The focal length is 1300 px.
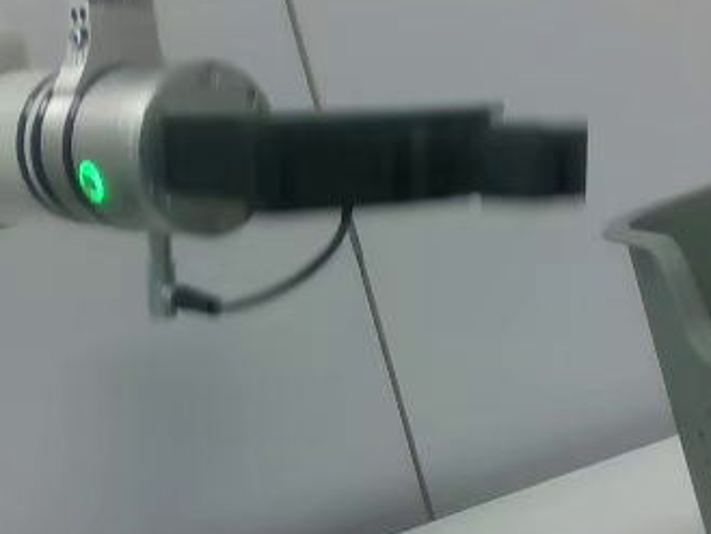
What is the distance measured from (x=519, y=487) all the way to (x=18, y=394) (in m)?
0.325

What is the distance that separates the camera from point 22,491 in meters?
0.770

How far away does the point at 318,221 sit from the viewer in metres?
0.807

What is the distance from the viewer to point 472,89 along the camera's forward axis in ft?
2.688

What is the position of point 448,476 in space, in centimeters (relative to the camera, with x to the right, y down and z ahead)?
(6.0, 13.5, 84.0)

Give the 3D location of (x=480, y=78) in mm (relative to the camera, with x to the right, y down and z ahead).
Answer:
(76, -115, 819)

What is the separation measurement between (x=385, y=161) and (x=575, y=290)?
45.4 centimetres

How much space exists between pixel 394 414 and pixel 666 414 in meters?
0.182

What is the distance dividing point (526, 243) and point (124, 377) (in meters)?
0.266

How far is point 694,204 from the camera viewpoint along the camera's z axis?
1.682 ft

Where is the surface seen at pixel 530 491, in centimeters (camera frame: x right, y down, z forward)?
(10.6, 13.7, 79.7)

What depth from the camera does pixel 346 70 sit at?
0.798 metres

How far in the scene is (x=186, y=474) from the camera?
31.36 inches

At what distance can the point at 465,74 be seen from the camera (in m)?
0.817

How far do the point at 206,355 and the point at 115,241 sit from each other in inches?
3.51

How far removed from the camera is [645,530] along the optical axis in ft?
2.296

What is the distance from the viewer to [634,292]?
859 mm

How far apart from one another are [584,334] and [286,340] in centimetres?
19.6
